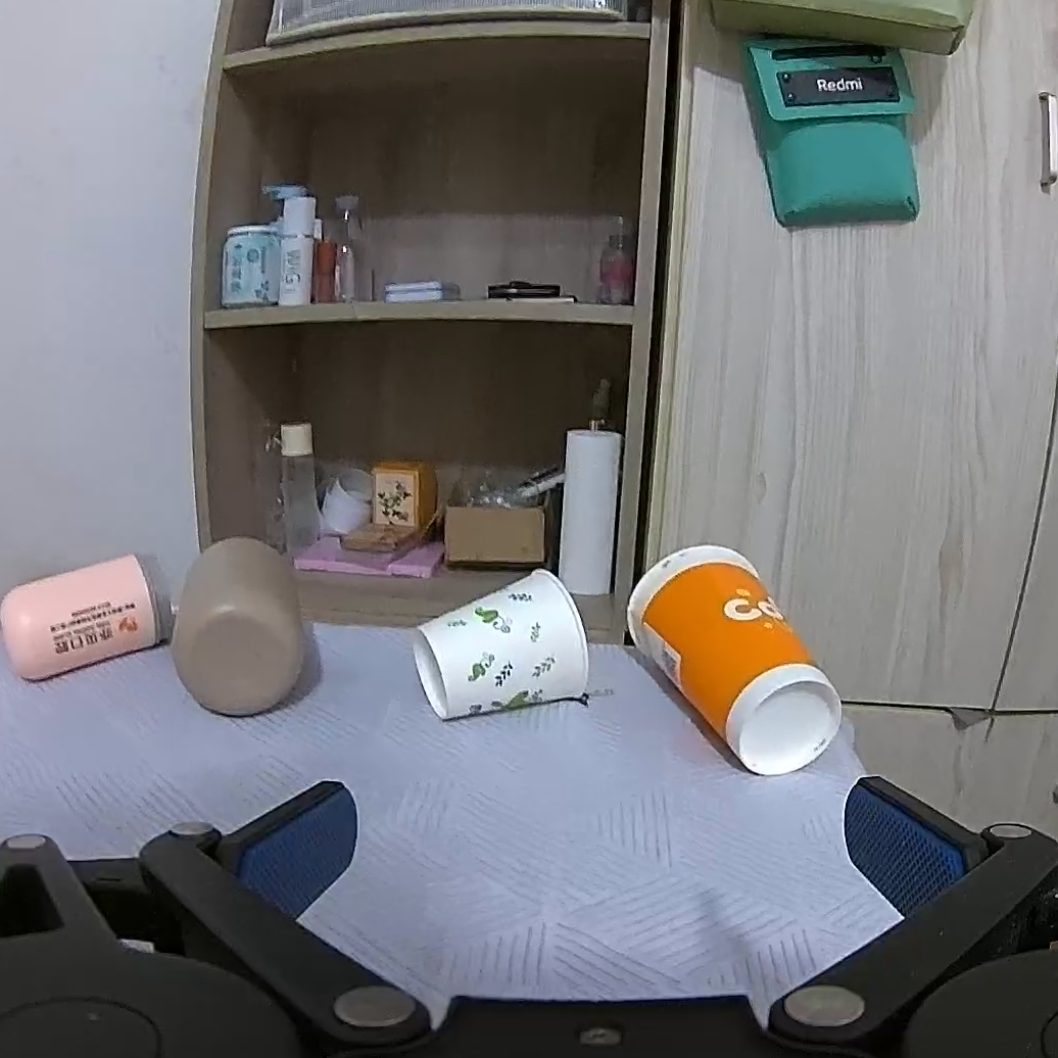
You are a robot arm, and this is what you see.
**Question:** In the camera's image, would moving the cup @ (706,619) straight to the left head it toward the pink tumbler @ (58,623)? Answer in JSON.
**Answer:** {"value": "yes"}

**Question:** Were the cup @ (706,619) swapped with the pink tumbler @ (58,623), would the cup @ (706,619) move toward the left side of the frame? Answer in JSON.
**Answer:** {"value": "yes"}

